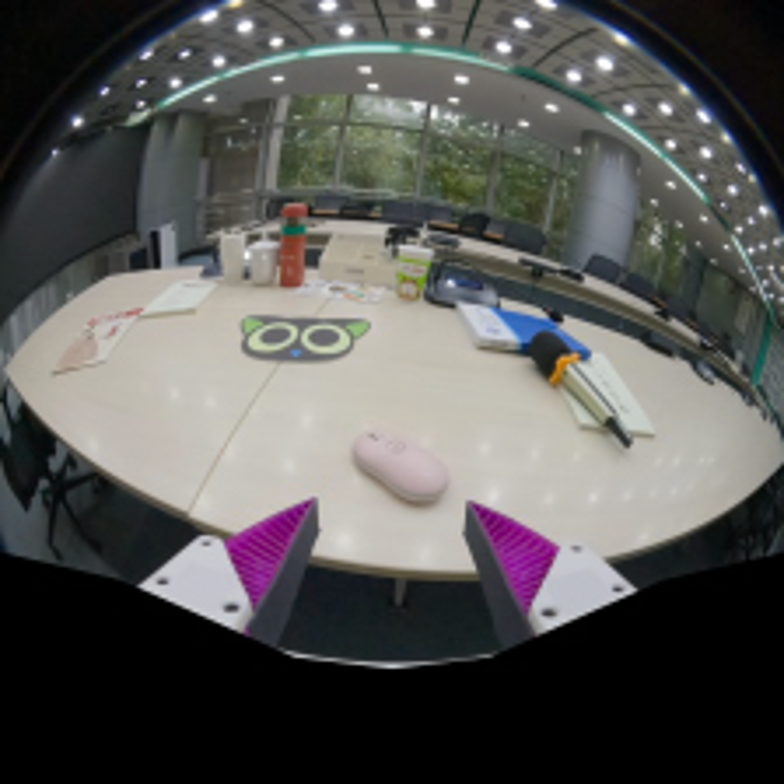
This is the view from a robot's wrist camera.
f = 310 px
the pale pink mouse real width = 0.048 metres
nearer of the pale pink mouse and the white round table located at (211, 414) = the pale pink mouse
